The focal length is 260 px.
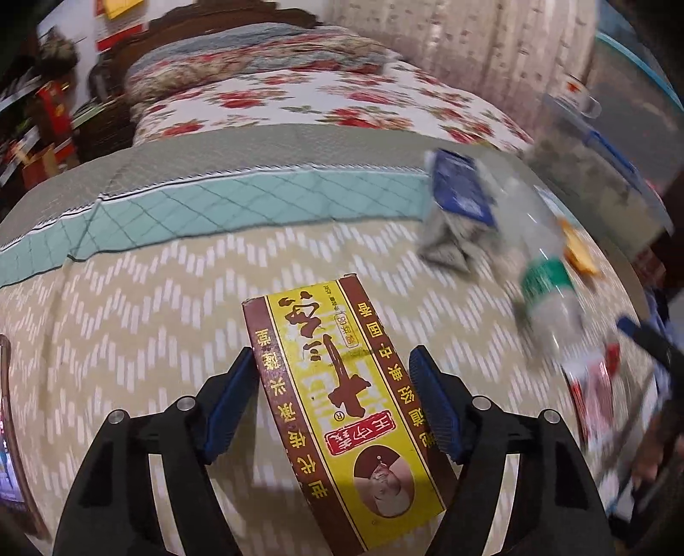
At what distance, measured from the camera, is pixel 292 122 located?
0.48 meters

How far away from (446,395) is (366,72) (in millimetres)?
1474

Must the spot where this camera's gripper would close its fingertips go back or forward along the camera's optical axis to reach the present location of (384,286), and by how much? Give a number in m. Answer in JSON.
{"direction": "forward", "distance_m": 0.034}

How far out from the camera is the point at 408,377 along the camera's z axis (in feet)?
0.34

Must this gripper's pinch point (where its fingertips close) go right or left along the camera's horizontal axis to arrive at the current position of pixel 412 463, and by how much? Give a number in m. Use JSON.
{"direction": "right", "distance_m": 0.030}

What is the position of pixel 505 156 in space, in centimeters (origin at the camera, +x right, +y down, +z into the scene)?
(34.9, -26.9, 40.5)

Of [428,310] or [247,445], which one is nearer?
[247,445]

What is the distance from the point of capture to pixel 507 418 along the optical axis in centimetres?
6.2

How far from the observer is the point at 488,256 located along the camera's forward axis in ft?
0.66

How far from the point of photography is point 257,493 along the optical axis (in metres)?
0.09

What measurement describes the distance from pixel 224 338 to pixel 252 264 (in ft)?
0.17

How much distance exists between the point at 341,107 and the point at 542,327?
0.69 m

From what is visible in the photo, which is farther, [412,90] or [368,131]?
[412,90]

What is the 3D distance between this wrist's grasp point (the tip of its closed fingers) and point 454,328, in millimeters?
80

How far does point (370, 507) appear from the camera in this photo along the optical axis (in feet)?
0.24

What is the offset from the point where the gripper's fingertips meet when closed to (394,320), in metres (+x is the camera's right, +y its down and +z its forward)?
(0.035, -0.015, 0.021)

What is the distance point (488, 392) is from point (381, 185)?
0.20 meters

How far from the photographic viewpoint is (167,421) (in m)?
0.06

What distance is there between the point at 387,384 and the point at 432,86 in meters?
1.46

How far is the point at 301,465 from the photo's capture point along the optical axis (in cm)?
8.4

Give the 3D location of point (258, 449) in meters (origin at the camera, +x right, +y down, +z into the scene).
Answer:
(-0.035, 0.074, 0.100)

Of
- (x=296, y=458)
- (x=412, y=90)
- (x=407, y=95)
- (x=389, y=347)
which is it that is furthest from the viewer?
(x=412, y=90)

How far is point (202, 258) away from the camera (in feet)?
0.52

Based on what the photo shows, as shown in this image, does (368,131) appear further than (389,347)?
Yes

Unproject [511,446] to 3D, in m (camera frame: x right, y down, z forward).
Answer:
(0.053, 0.048, 0.055)

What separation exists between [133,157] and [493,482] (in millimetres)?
429

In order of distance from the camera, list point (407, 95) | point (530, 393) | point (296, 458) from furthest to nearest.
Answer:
point (407, 95), point (530, 393), point (296, 458)
